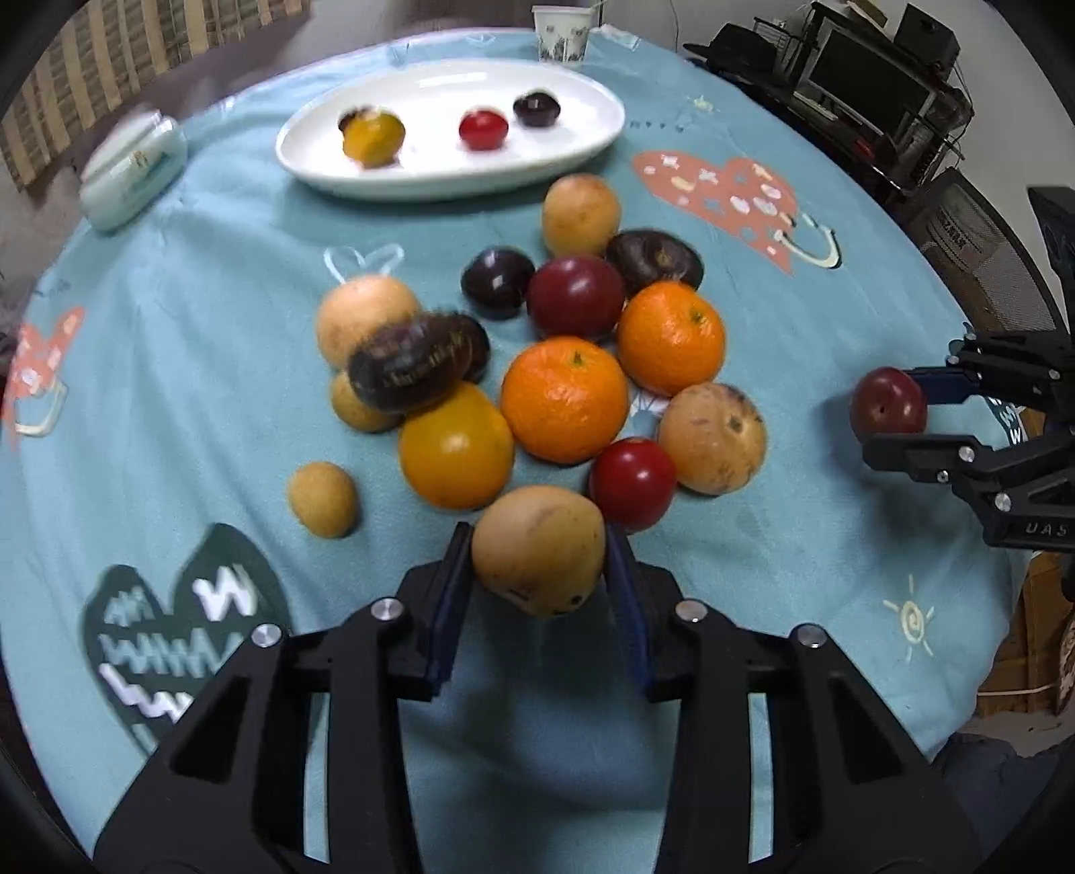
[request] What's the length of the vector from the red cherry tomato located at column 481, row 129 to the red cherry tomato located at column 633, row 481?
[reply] That's roughly 23.2 cm.
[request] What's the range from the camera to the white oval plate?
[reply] Somewhere near 27.1 cm.
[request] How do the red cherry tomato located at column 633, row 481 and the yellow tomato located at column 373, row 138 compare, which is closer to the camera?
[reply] The red cherry tomato.
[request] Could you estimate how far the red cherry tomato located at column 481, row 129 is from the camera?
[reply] Its depth is about 21.1 cm.
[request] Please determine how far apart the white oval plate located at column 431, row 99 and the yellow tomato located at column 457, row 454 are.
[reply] About 34.0 cm apart.
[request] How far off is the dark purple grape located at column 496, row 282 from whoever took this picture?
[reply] It's about 16.4 cm away.
